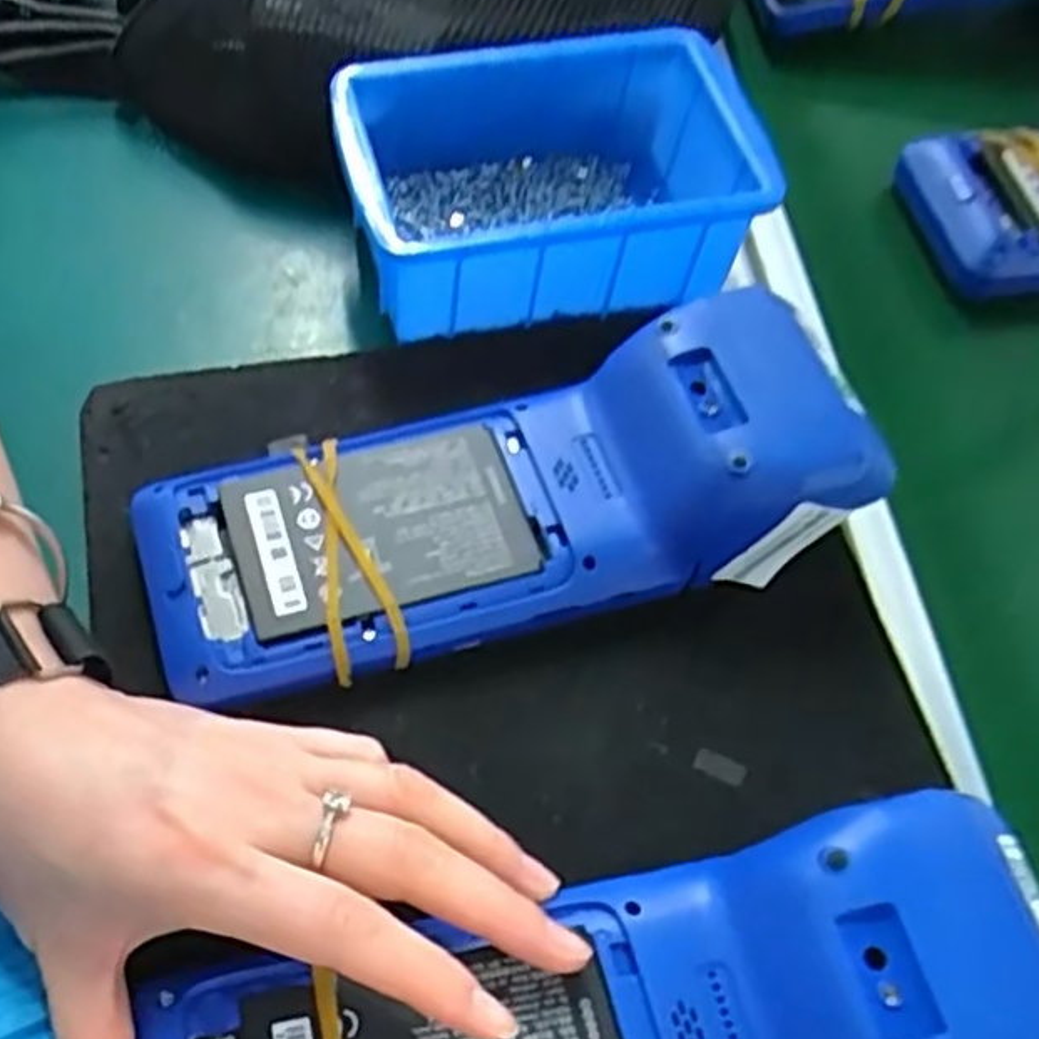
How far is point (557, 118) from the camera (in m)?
0.362
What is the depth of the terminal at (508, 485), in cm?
31.7
